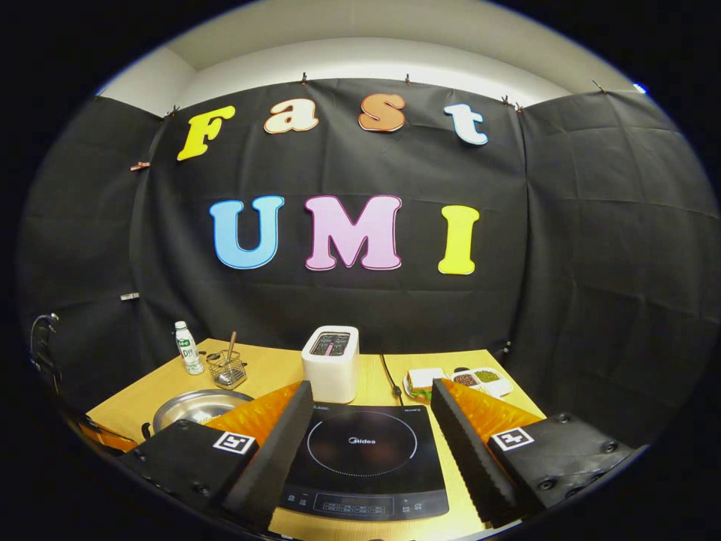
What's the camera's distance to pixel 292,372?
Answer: roughly 72.1 centimeters
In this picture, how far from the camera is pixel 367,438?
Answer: roughly 36.9 centimeters
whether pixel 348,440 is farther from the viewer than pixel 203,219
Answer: nope
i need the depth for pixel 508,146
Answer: roughly 93.0 centimeters
